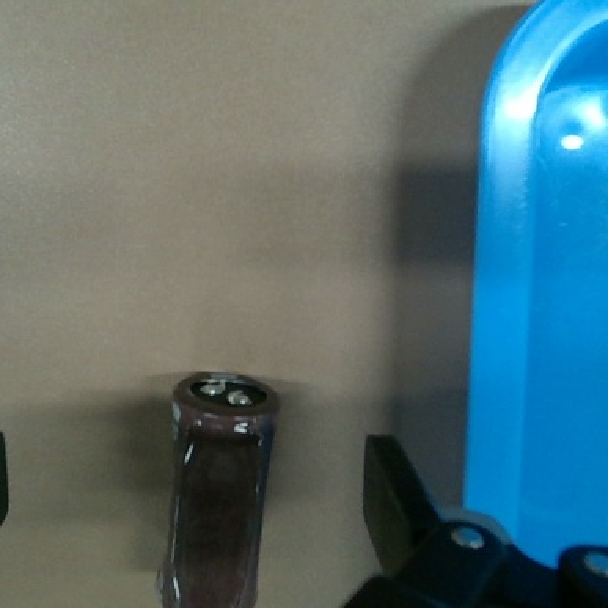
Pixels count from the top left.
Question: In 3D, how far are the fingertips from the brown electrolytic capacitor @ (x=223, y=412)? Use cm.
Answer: 2.0 cm.

